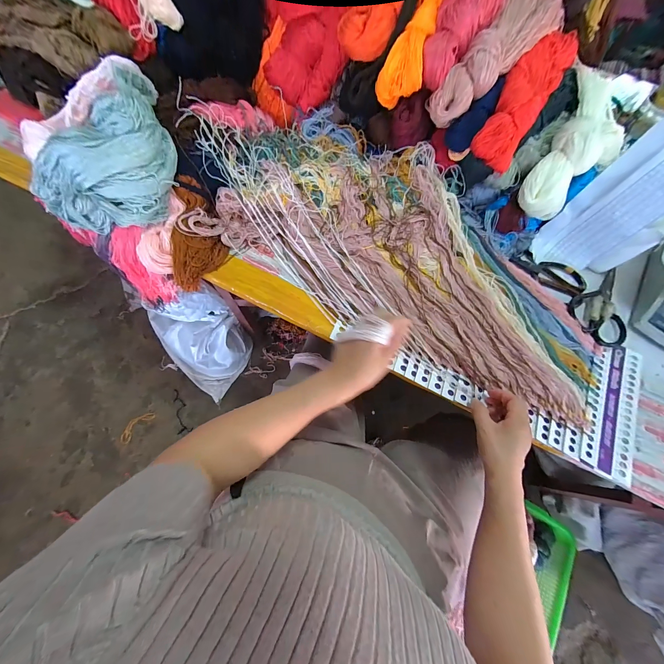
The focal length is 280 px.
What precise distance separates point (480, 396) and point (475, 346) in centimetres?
8.3

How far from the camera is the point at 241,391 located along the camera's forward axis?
1058mm

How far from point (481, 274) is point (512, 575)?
1.417 feet

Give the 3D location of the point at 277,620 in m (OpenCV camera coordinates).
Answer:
(-0.032, 0.171, 0.168)

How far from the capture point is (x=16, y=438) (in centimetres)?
100.2

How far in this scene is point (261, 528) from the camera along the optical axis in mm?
227

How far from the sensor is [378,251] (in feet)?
1.72

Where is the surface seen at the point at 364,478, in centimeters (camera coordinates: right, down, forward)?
(5.0, 22.4, 43.5)

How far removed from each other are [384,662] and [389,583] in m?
0.08

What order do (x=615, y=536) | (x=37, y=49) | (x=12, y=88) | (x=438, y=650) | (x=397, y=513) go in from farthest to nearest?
1. (x=615, y=536)
2. (x=12, y=88)
3. (x=37, y=49)
4. (x=397, y=513)
5. (x=438, y=650)

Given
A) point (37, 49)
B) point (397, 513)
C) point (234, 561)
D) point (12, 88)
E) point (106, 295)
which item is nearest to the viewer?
point (234, 561)

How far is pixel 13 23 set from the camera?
1.933ft

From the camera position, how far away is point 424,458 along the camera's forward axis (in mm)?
572

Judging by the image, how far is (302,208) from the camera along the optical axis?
0.55 metres

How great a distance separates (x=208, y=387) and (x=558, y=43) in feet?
4.07

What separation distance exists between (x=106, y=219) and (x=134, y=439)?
806mm

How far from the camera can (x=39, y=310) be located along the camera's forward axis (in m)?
1.15

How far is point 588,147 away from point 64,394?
5.300 ft

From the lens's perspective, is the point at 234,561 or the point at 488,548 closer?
the point at 234,561

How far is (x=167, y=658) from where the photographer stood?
0.13 m

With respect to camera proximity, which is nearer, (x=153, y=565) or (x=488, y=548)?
(x=153, y=565)

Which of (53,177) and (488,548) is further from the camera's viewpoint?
(53,177)

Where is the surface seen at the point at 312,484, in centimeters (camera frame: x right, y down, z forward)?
(-2.7, 20.9, 39.0)
